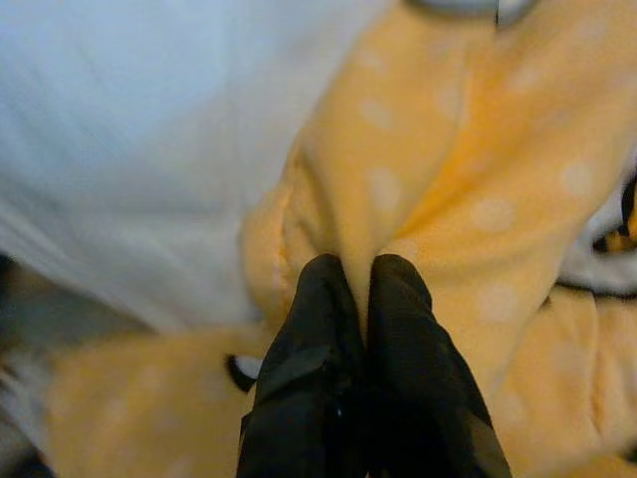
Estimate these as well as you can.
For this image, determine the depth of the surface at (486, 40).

12.4 centimeters

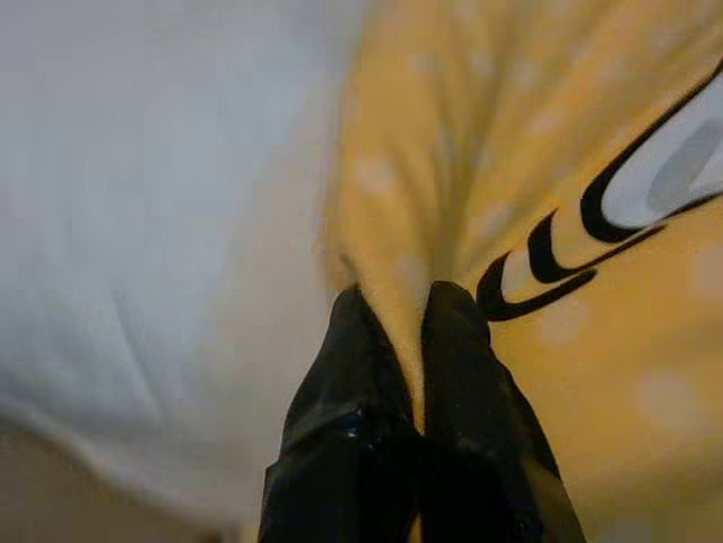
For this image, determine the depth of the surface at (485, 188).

12.4 centimeters

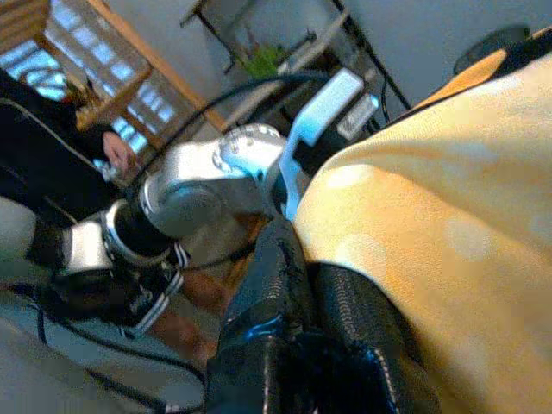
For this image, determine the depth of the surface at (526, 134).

6.9 centimeters

